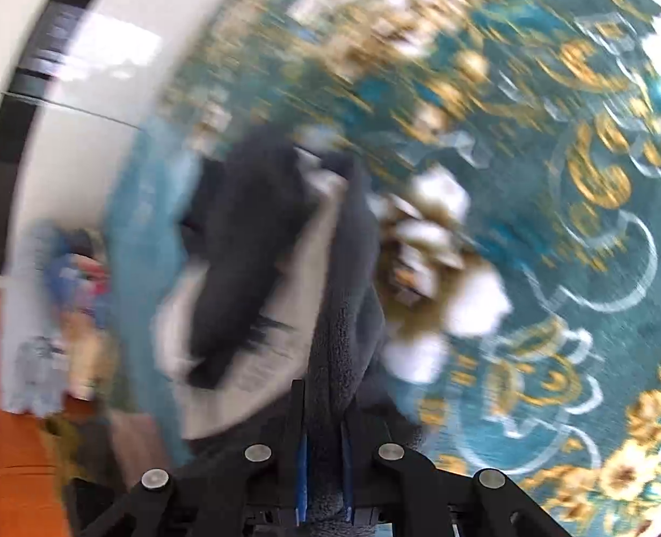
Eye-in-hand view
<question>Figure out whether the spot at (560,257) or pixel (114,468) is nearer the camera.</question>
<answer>The spot at (560,257)</answer>
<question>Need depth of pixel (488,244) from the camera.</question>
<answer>21.1 cm</answer>
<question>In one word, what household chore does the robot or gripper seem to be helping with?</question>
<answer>Laundry</answer>
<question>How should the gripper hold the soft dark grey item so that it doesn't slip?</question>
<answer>Pinch a thick fold firmly</answer>
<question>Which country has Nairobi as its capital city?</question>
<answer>Nairobi is the capital city of Kenya.</answer>
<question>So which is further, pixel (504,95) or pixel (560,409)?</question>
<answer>Pixel (504,95)</answer>
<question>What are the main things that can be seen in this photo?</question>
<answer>Grey and cream fabric item, floral teal fabric, pale tiles, black gripper</answer>
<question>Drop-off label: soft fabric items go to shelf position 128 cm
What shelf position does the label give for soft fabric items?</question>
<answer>128 cm</answer>
